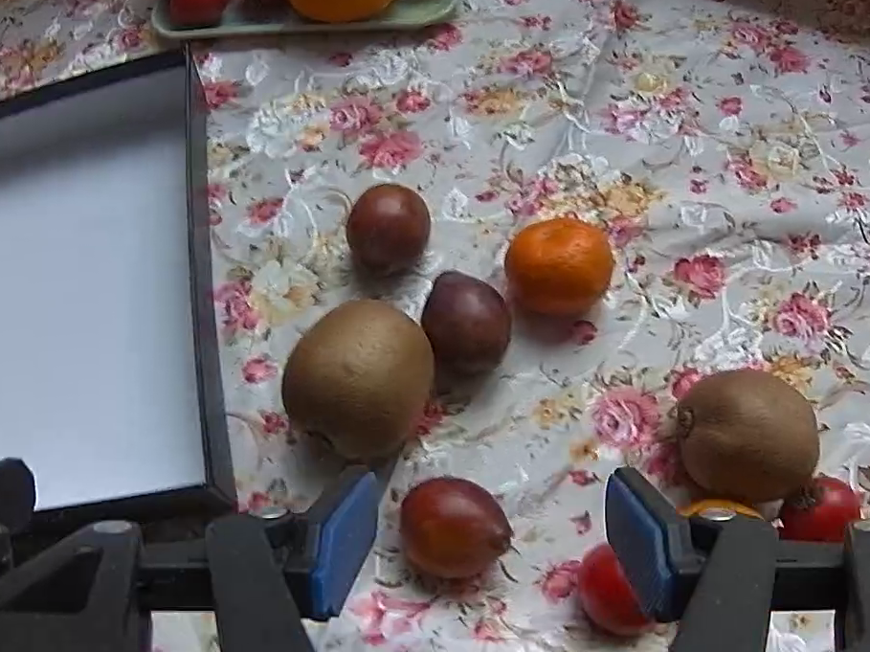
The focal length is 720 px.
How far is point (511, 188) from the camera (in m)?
0.33
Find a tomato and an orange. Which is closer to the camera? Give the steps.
Tomato: at (607, 597), depth ≈ 22.0 cm
Orange: at (559, 264), depth ≈ 27.5 cm
Comparison: 22.0 < 27.5
Closer: tomato
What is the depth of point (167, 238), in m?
0.30
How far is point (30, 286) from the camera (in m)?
0.29
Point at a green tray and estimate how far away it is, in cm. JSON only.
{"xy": [431, 5], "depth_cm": 38.6}
